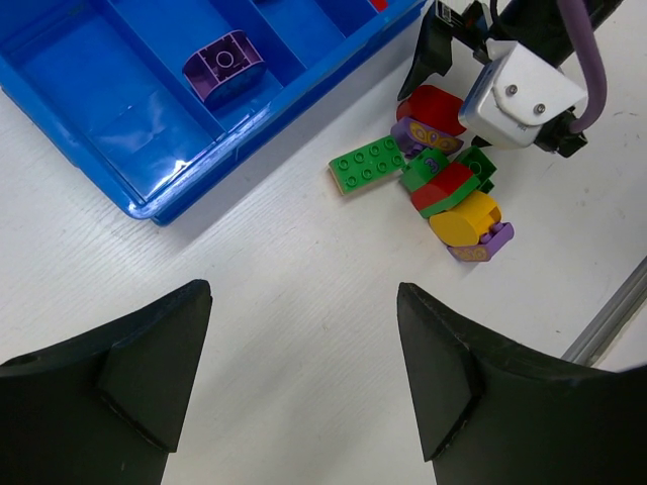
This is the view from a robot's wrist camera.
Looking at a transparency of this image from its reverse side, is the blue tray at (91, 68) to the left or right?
right
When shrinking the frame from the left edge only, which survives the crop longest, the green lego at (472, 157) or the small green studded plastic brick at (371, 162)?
the green lego
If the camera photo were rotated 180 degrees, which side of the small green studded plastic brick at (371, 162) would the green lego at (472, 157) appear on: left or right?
left
